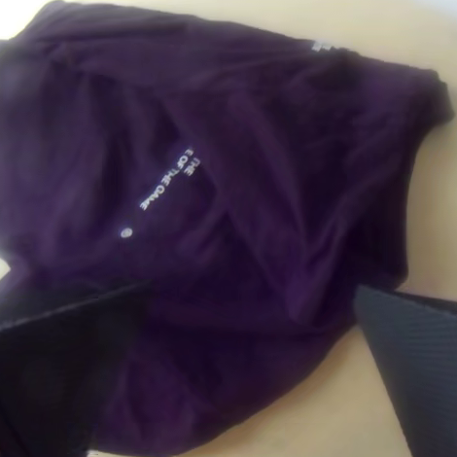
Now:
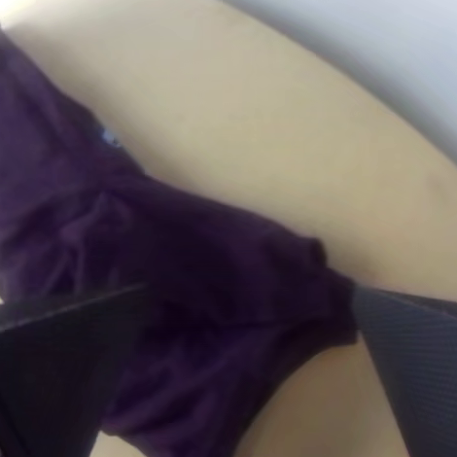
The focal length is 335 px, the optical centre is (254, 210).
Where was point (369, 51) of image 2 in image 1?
out of view
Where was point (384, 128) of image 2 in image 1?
[408, 8]
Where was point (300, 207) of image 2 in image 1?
[374, 47]
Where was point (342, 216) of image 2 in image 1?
[404, 51]
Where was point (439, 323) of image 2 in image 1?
on the gripper
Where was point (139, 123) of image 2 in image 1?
[234, 19]
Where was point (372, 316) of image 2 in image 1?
on the gripper
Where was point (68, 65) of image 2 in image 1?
[153, 4]
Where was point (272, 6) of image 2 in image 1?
out of view
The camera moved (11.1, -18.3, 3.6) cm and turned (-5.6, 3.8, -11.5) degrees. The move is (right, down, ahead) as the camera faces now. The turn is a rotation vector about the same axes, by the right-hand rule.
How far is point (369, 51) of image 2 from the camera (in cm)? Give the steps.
Same point in image 1: out of view, so can't triangulate
Depth ≈ 37.5 cm
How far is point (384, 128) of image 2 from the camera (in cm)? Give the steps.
Same point in image 1: (408, 8)
Lens distortion: too large to triangulate
Depth ≈ 31.2 cm
